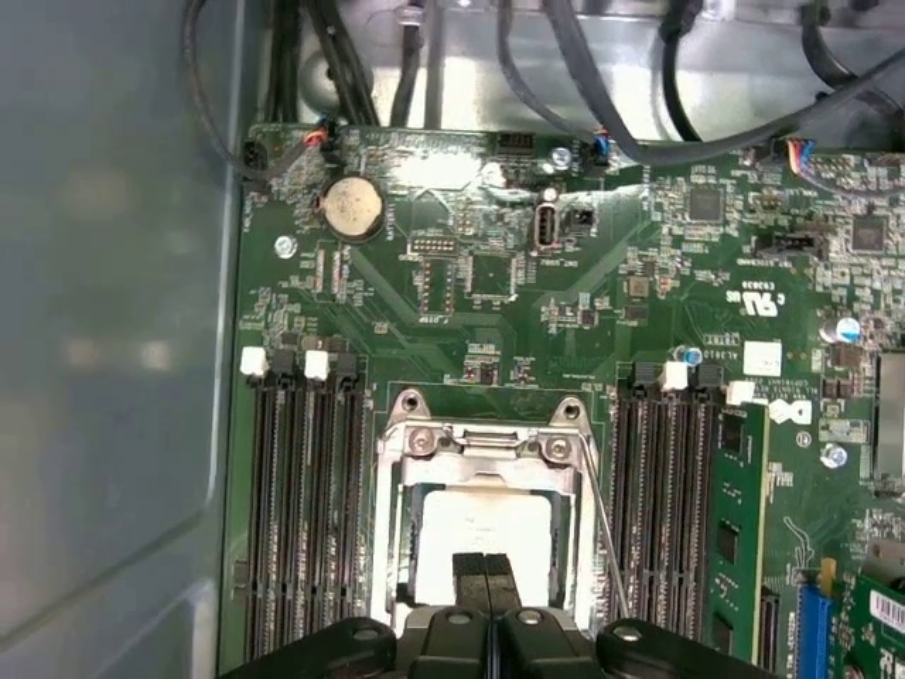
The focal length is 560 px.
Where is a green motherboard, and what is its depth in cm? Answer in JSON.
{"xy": [444, 276], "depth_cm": 19.6}
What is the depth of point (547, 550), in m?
0.186
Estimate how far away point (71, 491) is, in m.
0.118
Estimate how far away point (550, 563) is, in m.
0.188
